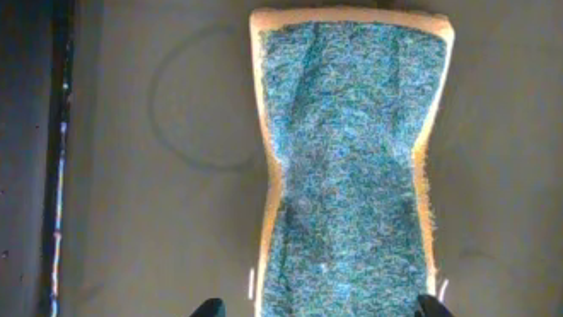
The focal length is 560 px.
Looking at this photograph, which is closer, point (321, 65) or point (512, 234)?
point (321, 65)

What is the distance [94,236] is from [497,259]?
0.132 m

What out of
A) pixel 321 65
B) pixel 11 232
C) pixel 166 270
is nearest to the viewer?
pixel 321 65

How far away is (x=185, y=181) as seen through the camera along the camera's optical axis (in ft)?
0.595

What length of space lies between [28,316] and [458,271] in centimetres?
13.8

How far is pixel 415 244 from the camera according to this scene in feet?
0.505

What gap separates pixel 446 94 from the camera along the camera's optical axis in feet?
0.532

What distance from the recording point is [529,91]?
0.520 ft

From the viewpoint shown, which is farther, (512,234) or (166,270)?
(166,270)

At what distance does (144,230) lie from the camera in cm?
18.8

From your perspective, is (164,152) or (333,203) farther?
(164,152)

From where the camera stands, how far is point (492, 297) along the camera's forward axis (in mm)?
176

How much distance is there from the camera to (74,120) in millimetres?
180

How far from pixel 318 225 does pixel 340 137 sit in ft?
0.084

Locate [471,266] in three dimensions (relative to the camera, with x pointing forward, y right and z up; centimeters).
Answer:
(17.5, 6.1, -3.5)

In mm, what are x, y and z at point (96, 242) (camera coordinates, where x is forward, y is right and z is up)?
(191, -61, -28)

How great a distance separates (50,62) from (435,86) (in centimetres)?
11.2

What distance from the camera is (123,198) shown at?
0.609ft

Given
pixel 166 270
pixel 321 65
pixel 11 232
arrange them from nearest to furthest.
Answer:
1. pixel 321 65
2. pixel 11 232
3. pixel 166 270

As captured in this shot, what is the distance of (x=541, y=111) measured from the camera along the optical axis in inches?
6.28

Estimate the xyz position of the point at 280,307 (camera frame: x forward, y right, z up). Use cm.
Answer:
(16.0, 0.0, -4.2)

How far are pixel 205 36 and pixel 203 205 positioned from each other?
0.177ft

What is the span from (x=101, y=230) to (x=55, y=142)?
33mm
